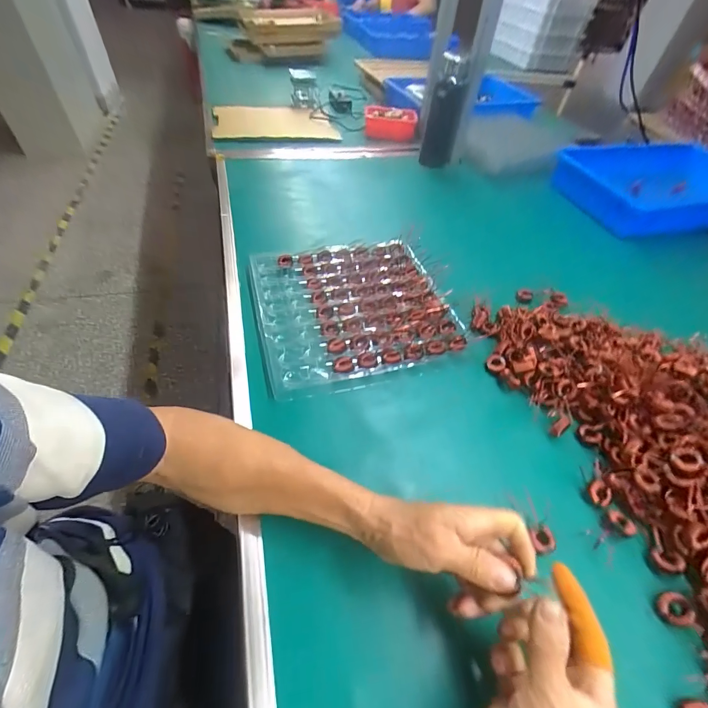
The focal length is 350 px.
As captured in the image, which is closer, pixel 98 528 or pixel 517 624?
pixel 517 624

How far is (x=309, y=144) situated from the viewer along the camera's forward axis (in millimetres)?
874

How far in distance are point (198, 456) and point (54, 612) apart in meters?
0.13

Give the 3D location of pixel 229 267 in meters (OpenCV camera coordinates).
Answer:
(-0.279, -0.194, 0.791)

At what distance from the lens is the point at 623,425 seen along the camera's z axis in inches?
15.40

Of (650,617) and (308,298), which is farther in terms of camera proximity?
(308,298)

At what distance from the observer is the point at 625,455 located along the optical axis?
0.38m

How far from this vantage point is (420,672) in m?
0.30

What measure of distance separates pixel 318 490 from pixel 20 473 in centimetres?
19.8

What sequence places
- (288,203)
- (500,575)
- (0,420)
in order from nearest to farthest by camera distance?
(0,420) → (500,575) → (288,203)

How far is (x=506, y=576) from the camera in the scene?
0.26 meters

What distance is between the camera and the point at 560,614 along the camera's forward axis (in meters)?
0.23

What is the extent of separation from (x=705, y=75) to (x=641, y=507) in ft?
4.72

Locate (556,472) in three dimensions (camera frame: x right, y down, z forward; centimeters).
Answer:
(23.8, 13.9, 41.2)

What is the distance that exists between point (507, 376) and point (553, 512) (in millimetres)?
169

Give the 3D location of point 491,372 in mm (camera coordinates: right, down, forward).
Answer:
(191, 25, 486)

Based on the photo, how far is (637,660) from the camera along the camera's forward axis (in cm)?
30.4

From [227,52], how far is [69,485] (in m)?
1.40

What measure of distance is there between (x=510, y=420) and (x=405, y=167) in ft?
2.40

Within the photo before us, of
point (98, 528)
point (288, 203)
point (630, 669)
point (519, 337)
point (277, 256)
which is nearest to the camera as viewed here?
point (630, 669)

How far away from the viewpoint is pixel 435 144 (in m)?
0.94

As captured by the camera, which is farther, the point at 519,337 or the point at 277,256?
the point at 277,256

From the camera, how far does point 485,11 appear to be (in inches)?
29.54
